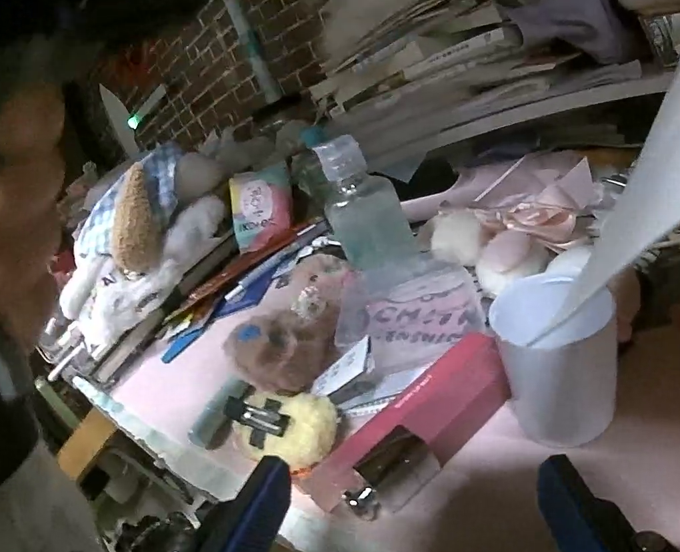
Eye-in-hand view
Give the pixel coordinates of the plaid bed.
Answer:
Plaid bed not found
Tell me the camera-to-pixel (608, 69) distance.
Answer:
Around 24.4 cm
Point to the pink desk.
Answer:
(671, 434)
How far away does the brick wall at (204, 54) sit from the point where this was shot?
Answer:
Around 91.5 cm
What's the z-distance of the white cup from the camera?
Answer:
Around 10.0 cm
